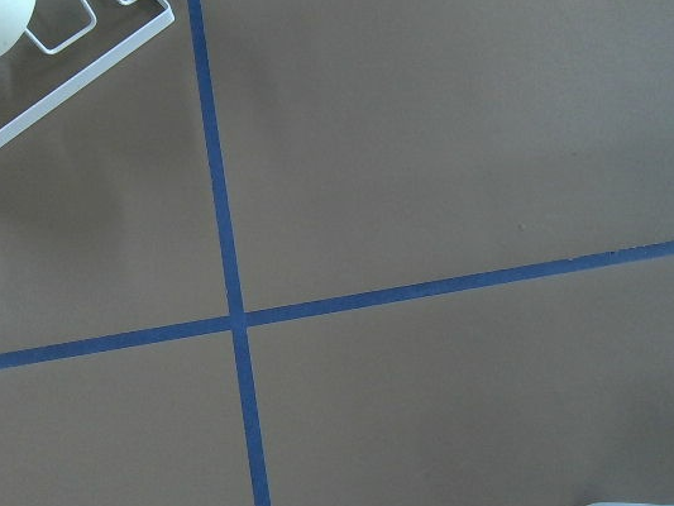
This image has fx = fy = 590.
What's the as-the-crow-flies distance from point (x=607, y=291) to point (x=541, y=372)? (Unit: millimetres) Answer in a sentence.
In the real scene, point (x=607, y=291) and point (x=541, y=372) are separated by 75 mm, point to point.
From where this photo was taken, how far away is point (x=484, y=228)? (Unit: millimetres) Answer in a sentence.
In camera coordinates, point (x=484, y=228) has a depth of 415 mm.
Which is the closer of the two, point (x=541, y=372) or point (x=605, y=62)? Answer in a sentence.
Of point (x=541, y=372) and point (x=605, y=62), the one in front from the camera's view is point (x=541, y=372).
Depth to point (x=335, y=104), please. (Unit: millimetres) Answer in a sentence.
Point (x=335, y=104) appears at a camera distance of 438 mm.
